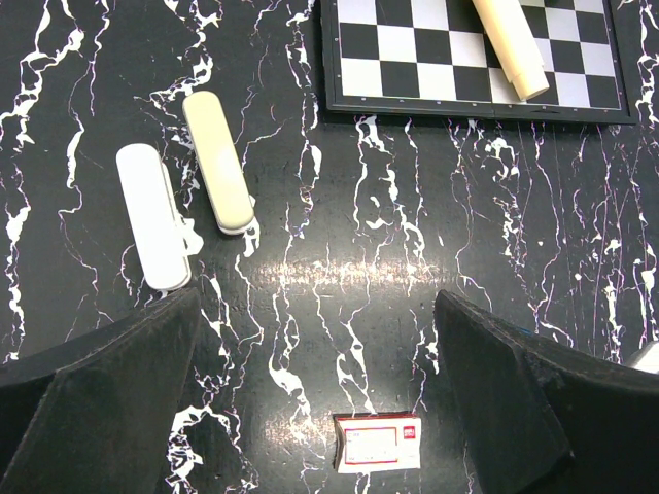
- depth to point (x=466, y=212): 37.4 cm
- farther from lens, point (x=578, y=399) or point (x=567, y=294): point (x=567, y=294)
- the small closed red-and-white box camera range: 31.4 cm
